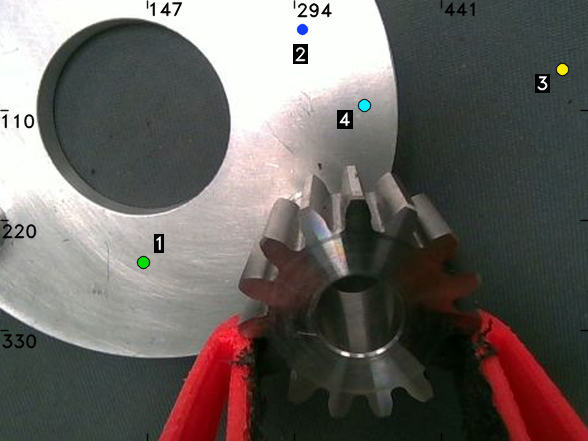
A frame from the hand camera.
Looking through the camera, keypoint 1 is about 14 cm away.
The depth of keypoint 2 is 12 cm.
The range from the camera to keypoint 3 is 13 cm.
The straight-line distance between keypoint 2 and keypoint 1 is 8 cm.
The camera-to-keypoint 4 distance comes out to 12 cm.
